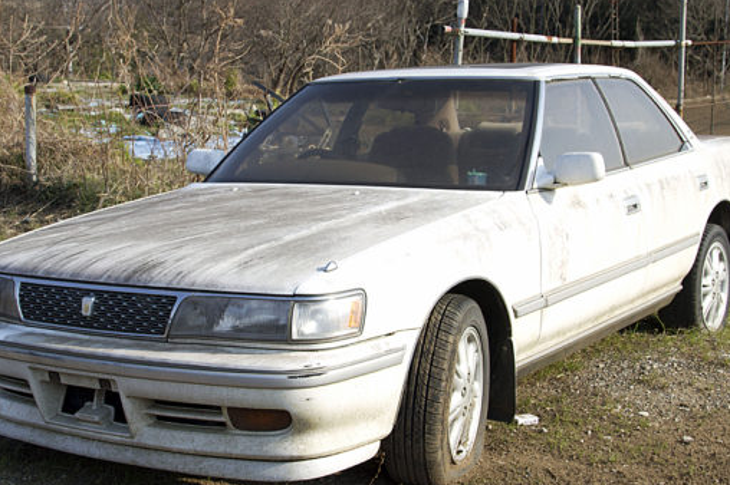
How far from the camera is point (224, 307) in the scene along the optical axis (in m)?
2.95

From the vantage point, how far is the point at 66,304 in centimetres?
320

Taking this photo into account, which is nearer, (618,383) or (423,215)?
(423,215)

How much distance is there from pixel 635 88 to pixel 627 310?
1373 mm

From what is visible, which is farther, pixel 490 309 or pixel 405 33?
pixel 405 33

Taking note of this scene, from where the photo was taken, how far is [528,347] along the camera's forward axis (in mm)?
3872

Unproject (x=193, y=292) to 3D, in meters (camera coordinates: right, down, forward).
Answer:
(-0.53, 0.15, 2.99)

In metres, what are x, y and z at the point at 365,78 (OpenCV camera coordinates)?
(0.00, -0.81, 4.78)

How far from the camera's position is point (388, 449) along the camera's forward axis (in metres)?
3.29

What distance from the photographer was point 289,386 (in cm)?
285

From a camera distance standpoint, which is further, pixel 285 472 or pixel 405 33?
pixel 405 33

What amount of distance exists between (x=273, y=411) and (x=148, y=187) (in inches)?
253

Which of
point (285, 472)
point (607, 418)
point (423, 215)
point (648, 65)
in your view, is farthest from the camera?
point (648, 65)

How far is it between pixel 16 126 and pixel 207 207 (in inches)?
288

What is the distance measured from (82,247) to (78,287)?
300 mm

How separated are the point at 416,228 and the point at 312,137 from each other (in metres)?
1.44

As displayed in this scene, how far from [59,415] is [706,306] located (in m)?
3.77

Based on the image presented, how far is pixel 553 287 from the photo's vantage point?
3.97 metres

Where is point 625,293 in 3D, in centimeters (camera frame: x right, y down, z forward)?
(122, 24, 459)

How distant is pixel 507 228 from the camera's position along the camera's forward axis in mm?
3716

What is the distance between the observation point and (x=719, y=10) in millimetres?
34440

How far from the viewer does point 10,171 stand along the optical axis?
10.0 metres

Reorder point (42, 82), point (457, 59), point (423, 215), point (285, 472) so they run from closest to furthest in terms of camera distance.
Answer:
point (285, 472)
point (423, 215)
point (457, 59)
point (42, 82)
